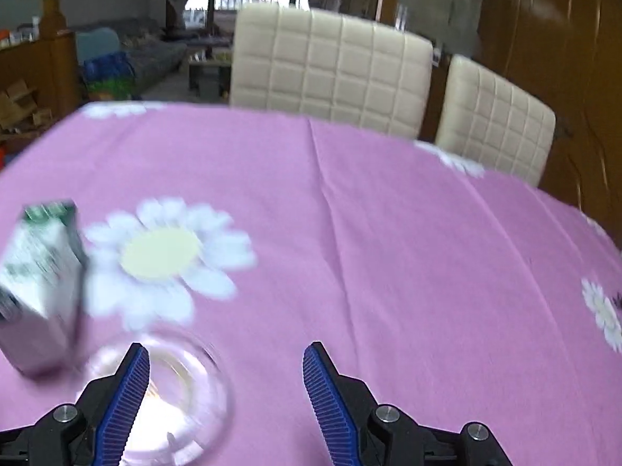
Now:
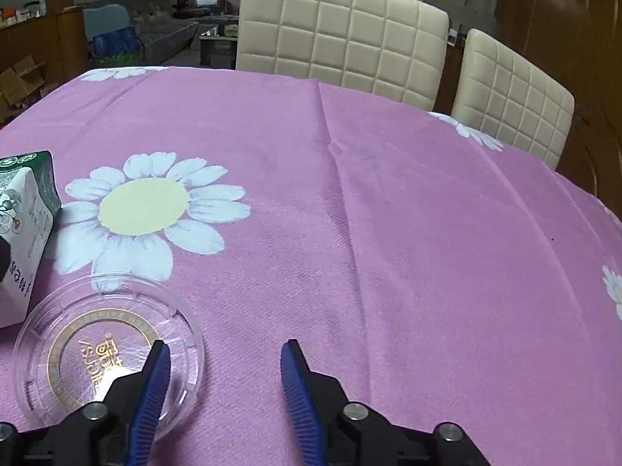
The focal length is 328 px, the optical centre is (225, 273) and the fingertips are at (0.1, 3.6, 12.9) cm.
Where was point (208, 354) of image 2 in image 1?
[231, 383]
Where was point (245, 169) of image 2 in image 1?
[248, 215]
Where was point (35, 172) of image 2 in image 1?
[65, 224]
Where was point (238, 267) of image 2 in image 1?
[249, 309]
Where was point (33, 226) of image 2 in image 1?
[69, 276]
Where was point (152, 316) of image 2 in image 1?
[179, 353]
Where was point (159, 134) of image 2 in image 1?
[167, 179]
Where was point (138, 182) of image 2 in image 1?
[155, 232]
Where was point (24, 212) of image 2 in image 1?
[62, 264]
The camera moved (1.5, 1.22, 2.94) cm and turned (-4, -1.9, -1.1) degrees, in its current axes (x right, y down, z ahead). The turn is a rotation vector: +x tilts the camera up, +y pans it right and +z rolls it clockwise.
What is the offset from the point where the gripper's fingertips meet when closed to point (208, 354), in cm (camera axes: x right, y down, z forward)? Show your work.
Match in image 1: (231, 383)
Lens distortion: small
Corrected for the turn = (231, 383) rotated by (4, 1.9, 1.1) degrees = (240, 358)
Parallax in x = 240 - 208 = 32 px
Pixels from centre = 240 - 225 = 15 px
Depth = (focal length × move right - pixels from centre × move ahead) / parallax = (328 × 1.5 - 15 × 2.94) / 32 = (492 - 44.1) / 32 = 447.9 / 32 = 14.0 cm
Right of the camera = (x - centre x) × depth / focal length = (208 - 225) × 14.0 / 328 = -0.7 cm
Down from the camera = (y - centre y) × depth / focal length = (354 - 273) × 14.0 / 328 = 3.5 cm
Offset = (right, down, depth) - fingertips = (-0.7, 3.5, 14.0) - (0.1, 3.6, 12.9) = (-0.8, -0.1, 1.1) cm
Between the fingers? maybe
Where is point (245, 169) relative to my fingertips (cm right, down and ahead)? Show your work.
Match in image 1: (248, 215)
Lens distortion: too large to triangulate
Estimated depth ≈ 24.0 cm
Right of the camera ≈ 1.5 cm
Down from the camera ≈ -7.9 cm
Offset = (right, down, depth) - fingertips = (1.5, -7.9, 24.0) - (0.1, 3.6, 12.9) = (1.4, -11.5, 11.1) cm
Between the fingers? no
